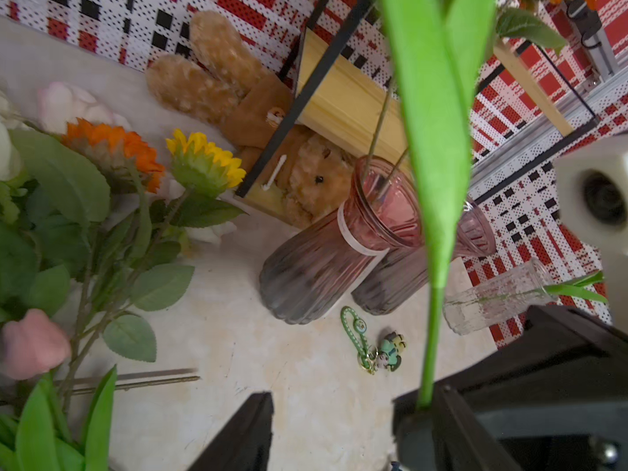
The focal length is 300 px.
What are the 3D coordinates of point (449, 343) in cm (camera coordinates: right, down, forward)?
(27.1, 20.1, 56.4)

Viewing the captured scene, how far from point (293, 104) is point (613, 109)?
28.71 inches

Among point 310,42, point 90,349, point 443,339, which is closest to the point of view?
point 90,349

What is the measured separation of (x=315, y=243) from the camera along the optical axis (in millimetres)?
329

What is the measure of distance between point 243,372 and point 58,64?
1.379 feet

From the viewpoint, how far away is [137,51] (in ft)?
1.61

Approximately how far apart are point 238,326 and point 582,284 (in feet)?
1.79

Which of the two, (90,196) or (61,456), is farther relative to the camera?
(90,196)

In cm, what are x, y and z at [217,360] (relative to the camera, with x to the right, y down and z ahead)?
(-10.2, 12.7, 34.0)

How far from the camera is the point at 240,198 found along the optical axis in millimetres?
454

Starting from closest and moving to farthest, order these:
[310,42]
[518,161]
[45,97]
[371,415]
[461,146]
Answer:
[461,146] < [45,97] < [371,415] < [310,42] < [518,161]

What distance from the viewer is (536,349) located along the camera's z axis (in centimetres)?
11.0

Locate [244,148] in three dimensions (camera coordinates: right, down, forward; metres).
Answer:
(-0.096, -0.116, 0.443)

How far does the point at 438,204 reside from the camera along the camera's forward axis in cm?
8.6

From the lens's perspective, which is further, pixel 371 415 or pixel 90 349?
pixel 371 415

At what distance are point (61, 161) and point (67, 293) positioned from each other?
109mm

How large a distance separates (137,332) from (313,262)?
0.598ft

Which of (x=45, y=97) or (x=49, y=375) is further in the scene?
(x=45, y=97)

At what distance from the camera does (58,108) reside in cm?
32.9

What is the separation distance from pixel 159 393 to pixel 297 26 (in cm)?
49.9

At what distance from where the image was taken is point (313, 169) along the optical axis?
16.78 inches

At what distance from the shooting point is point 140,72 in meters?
0.48

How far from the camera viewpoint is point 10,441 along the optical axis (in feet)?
0.72
